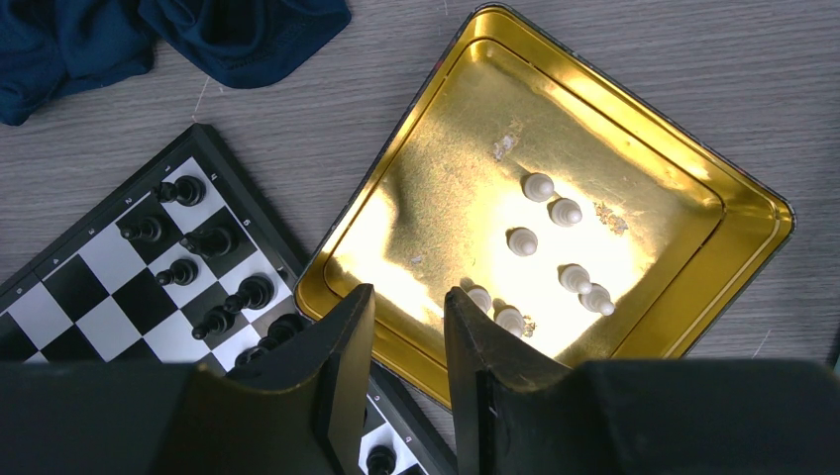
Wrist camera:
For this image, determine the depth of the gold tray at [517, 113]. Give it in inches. 9.2 in
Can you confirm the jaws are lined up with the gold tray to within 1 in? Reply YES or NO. NO
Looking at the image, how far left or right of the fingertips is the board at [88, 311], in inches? left by 7.8 in
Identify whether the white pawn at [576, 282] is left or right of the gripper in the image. right
